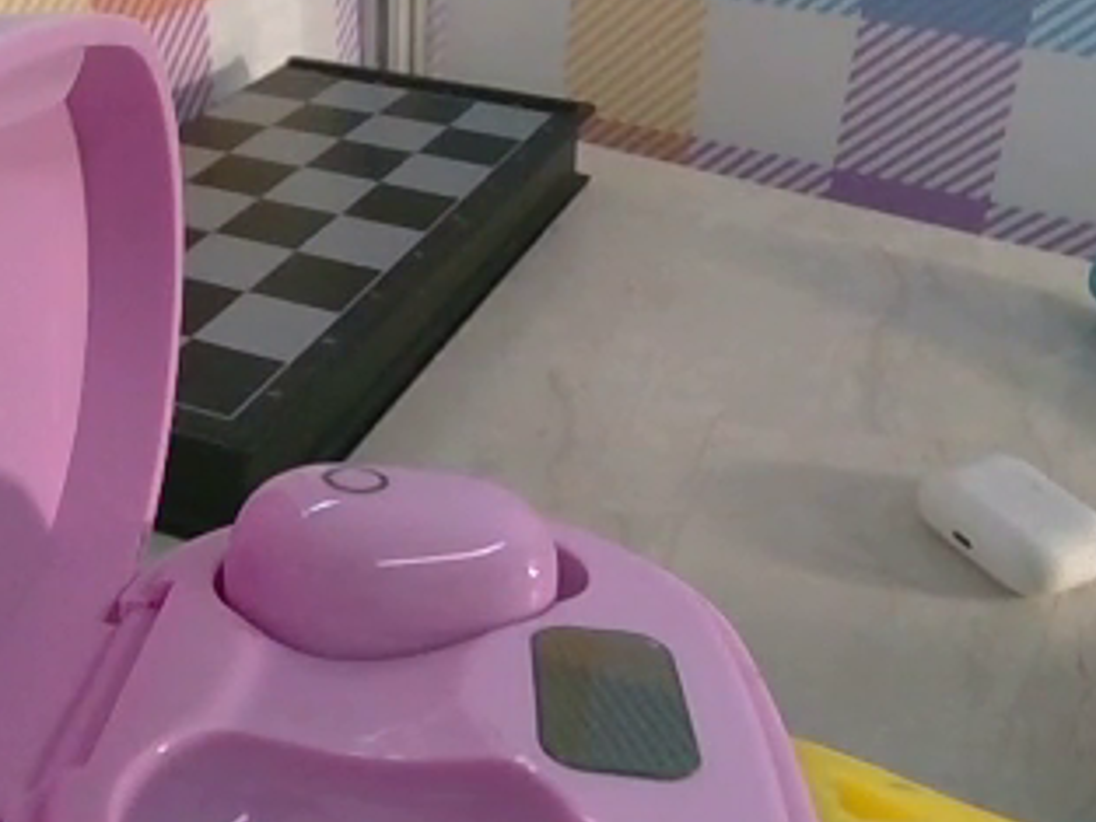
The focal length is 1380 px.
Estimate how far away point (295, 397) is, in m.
0.466
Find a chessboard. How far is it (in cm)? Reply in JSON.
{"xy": [355, 201], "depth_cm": 60.8}
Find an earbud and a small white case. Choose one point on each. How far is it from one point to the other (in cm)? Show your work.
Earbud: pixel (355, 561), depth ≈ 8.1 cm
Small white case: pixel (1003, 515), depth ≈ 44.2 cm
Difference in the image plane ≈ 20.1 cm
Depth difference = 44.2 - 8.1 = 36.1 cm
Straight-line distance = sqrt(difference in the image plane^2 + depth difference^2) = sqrt(20.1^2 + 36.1^2) = 41.3 cm
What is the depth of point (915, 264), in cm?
65.4
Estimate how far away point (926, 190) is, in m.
0.776
